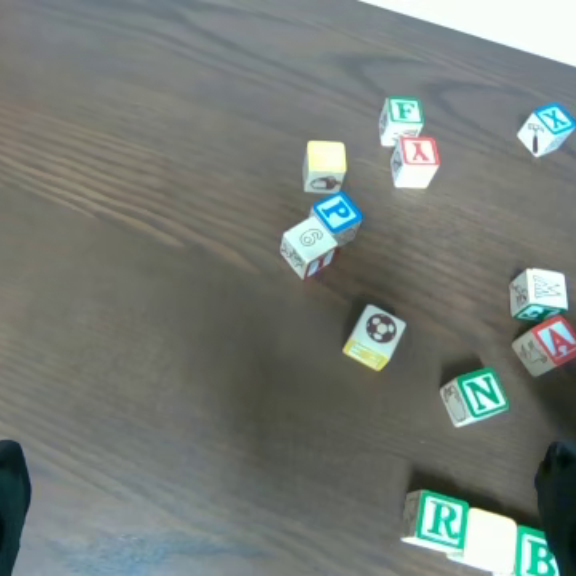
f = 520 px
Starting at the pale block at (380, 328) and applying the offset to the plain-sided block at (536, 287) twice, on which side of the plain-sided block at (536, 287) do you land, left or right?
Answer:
Right
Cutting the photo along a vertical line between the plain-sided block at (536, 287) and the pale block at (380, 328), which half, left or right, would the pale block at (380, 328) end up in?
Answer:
Left
